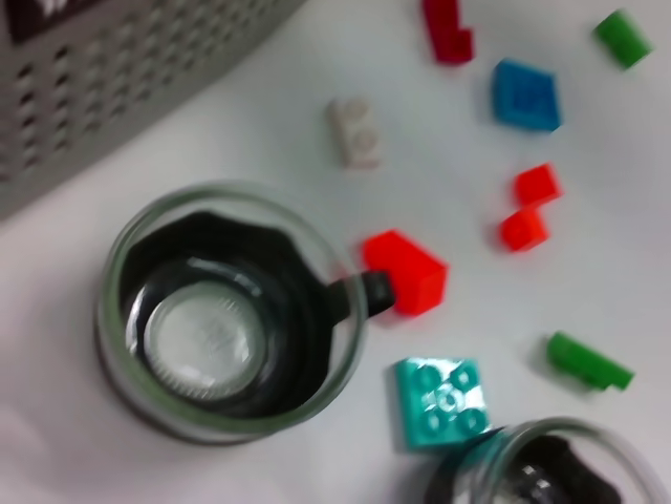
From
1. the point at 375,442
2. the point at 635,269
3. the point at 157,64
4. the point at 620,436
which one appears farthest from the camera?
the point at 635,269

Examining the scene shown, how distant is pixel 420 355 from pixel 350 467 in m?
0.053

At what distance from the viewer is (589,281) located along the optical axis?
0.995ft

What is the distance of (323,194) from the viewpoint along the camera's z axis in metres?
0.266

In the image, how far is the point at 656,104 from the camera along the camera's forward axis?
38.2cm

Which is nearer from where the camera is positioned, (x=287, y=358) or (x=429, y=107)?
(x=287, y=358)

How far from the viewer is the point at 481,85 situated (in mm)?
330

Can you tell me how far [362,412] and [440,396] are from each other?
1.18 inches

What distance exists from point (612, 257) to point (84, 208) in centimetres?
24.2

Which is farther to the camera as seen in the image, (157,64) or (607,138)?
(607,138)

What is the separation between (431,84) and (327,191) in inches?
3.60

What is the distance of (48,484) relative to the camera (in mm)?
188

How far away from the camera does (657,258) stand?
32.8 cm

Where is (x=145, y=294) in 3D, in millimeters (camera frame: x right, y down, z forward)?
(-60, 12, 209)

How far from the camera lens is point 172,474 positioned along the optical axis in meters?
0.202

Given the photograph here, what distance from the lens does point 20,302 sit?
20.4cm

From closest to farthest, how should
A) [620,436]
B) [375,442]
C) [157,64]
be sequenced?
[157,64]
[375,442]
[620,436]

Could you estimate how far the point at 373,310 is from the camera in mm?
221

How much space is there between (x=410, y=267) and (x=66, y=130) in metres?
0.129

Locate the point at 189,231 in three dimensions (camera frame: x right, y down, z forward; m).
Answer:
(-0.045, -0.008, 0.206)

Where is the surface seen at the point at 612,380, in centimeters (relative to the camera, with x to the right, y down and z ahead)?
(11.8, 5.2, 26.8)
